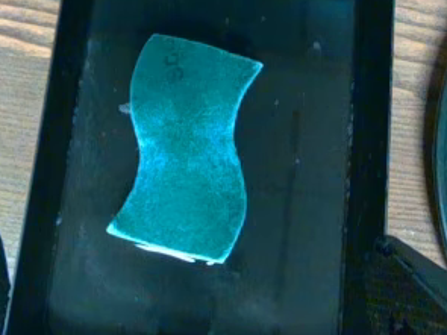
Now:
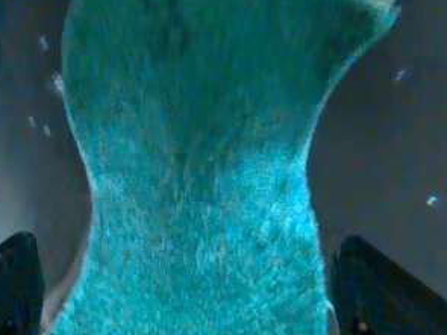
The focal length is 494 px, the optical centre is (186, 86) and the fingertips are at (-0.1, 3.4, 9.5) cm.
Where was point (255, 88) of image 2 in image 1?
[209, 95]
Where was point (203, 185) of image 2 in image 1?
[189, 133]
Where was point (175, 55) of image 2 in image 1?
[178, 82]
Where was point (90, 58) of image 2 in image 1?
[143, 86]
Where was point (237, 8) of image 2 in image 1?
[202, 64]
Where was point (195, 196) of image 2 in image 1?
[186, 137]
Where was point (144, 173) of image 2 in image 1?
[164, 133]
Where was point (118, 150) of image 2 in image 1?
[154, 125]
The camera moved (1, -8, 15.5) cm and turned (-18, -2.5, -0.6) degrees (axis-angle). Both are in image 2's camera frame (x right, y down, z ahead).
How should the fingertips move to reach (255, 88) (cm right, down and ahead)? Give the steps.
Same point in image 1: (209, 95)
Lens distortion: small
Without the rotation = (209, 95) rotated by (18, 2.5, 0.6) degrees = (233, -64)
Shift in y = -64 - 88 = -152 px
Pixels from centre = -64 - 86 = -150 px
Depth = (focal length * move down - pixels from centre * move ahead) / shift = (494 * (-8) - (-150) * 15.5) / (-152) = (-3952 - (-2325)) / (-152) = -1627 / (-152) = 10.7 cm
Right of the camera = (x - centre x) * depth / focal length = (255 - 186) * 10.7 / 494 = 1.5 cm
Down from the camera = (y - centre y) * depth / focal length = (88 - 86) * 10.7 / 494 = 0.0 cm
From the fingertips = (right, down, depth) - fingertips = (1.5, 0.0, 10.7) - (-0.1, 3.4, 9.5) = (1.6, -3.4, 1.2) cm
Between the fingers? no
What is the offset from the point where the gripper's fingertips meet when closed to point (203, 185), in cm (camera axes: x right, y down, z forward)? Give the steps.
Same point in image 1: (189, 133)
Lens distortion: small
Without the rotation = (189, 133) rotated by (18, 2.5, 0.6) degrees = (211, -24)
Shift in y = -24 - 185 = -209 px
Pixels from centre = -24 - 86 = -110 px
Depth = (focal length * move down - pixels from centre * move ahead) / shift = (494 * (-8) - (-110) * 15.5) / (-209) = (-3952 - (-1705)) / (-209) = -2247 / (-209) = 10.8 cm
Right of the camera = (x - centre x) * depth / focal length = (203 - 186) * 10.8 / 494 = 0.4 cm
Down from the camera = (y - centre y) * depth / focal length = (185 - 86) * 10.8 / 494 = 2.2 cm
From the fingertips = (right, down, depth) - fingertips = (0.4, 2.2, 10.8) - (-0.1, 3.4, 9.5) = (0.5, -1.2, 1.3) cm
Between the fingers? no
